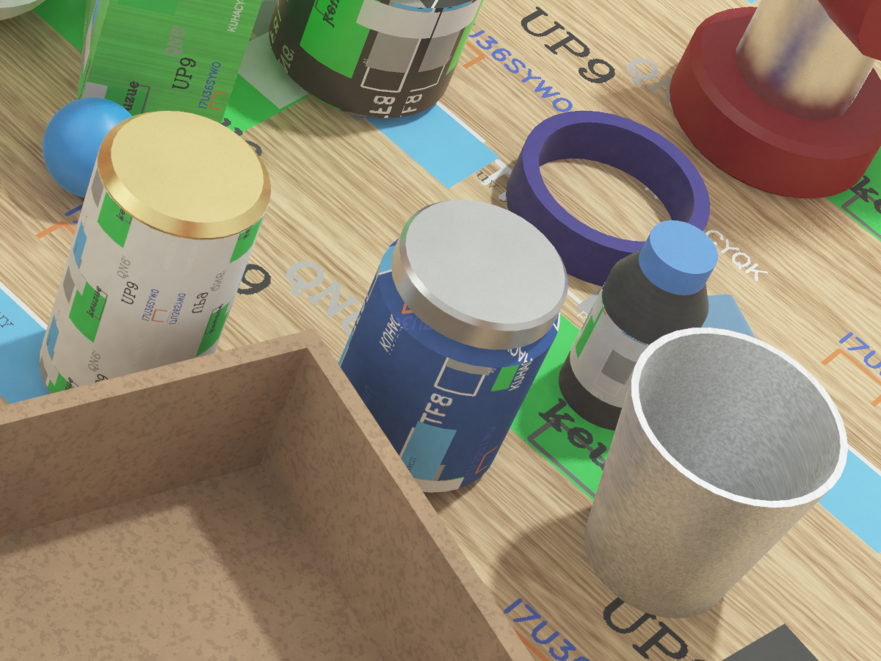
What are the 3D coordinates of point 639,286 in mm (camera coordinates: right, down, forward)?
(82, -18, 1057)

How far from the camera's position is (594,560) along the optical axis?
1.044 meters

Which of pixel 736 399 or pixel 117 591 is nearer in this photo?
pixel 117 591

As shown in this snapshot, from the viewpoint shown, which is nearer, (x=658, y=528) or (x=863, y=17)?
(x=658, y=528)

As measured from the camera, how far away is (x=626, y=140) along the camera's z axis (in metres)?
1.209

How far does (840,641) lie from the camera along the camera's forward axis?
1062mm

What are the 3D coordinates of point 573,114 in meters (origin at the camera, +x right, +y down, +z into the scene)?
(0.062, -0.101, 1.200)

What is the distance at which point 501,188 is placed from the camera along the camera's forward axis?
1.187 metres

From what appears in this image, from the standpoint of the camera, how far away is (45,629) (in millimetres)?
942

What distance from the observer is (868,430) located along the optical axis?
1153 millimetres

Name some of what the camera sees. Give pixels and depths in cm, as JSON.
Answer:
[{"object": "jar", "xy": [455, 336], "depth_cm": 97.8}, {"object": "cup", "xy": [728, 443], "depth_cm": 105.7}]

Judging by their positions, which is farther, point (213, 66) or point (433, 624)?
point (213, 66)

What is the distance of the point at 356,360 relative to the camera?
101.9 centimetres

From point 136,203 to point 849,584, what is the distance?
0.356 meters

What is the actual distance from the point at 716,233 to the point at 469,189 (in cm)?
12.3

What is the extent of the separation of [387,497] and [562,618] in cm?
11.3

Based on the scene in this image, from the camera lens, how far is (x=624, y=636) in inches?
40.47

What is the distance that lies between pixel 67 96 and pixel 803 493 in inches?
14.68
